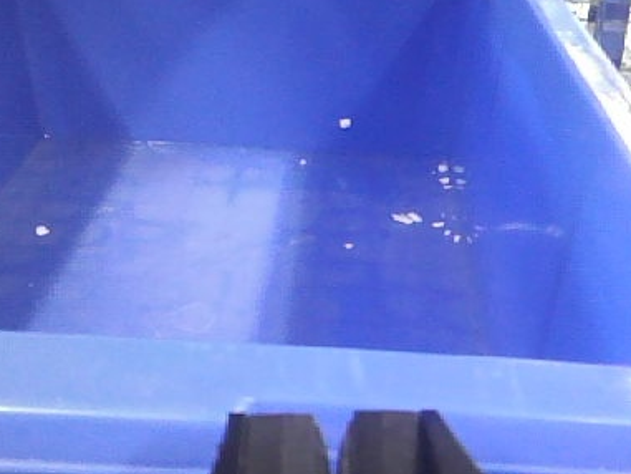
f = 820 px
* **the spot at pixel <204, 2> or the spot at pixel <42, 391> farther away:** The spot at pixel <204, 2>.
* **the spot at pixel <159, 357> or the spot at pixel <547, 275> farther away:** The spot at pixel <547, 275>.
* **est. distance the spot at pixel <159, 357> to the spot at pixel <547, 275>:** 8.8 in.
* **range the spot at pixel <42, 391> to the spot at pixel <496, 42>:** 15.0 in.
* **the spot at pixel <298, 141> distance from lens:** 24.1 in.
